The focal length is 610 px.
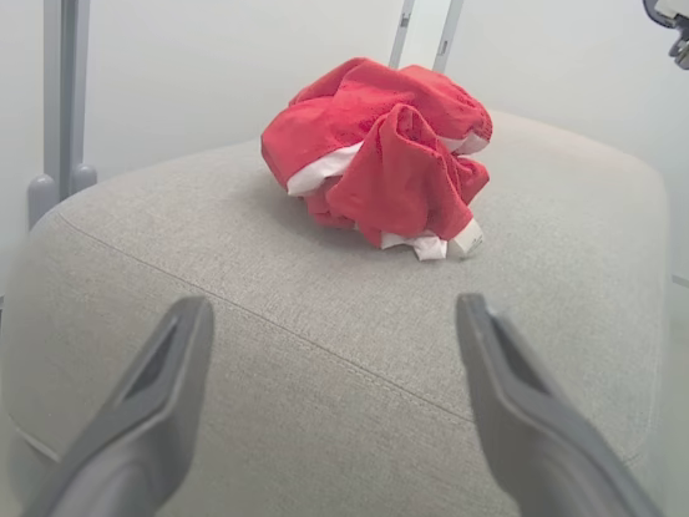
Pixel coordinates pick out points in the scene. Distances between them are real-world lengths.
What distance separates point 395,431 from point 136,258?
231 millimetres

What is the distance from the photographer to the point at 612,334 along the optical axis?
1.510 feet

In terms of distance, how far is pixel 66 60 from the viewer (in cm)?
73.5

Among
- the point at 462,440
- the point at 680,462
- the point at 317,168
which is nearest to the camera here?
the point at 462,440

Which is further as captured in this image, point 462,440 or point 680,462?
point 680,462

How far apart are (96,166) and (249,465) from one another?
581mm

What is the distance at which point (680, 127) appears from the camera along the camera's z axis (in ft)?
4.19

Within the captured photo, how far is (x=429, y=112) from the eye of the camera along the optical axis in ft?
1.62

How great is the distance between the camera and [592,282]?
51.1 cm

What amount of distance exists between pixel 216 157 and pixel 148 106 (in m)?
0.35

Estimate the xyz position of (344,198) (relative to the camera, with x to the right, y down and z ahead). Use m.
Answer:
(0.000, -0.044, 0.448)

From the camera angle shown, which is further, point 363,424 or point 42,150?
point 42,150

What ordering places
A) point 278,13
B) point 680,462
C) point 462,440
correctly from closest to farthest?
point 462,440 < point 680,462 < point 278,13

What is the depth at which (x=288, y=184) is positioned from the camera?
467mm

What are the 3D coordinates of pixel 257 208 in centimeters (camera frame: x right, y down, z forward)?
(-7.3, -4.2, 51.2)

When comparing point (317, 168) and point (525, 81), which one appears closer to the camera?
point (317, 168)

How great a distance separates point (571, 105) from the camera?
1376mm

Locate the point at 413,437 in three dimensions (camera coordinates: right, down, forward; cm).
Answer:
(4.2, 10.9, 37.8)

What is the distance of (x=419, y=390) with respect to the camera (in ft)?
1.27

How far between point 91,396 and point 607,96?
124.4 cm

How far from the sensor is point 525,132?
37.65 inches

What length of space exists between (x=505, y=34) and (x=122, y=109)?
935 mm

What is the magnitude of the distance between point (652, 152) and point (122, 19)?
1106mm
